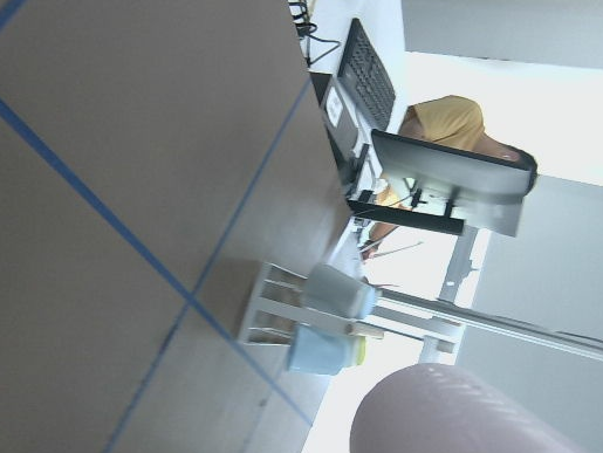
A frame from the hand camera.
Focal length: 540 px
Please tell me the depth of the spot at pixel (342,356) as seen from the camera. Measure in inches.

Roughly 31.7 inches.

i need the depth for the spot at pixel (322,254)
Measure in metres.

Roughly 1.099 metres.

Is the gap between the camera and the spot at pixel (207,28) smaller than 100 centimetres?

Yes.

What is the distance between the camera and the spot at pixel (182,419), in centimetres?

Roughly 73.2 centimetres.

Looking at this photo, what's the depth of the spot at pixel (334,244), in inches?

Roughly 45.4 inches.

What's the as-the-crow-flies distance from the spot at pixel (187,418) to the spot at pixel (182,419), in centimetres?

Roughly 1.7 centimetres.

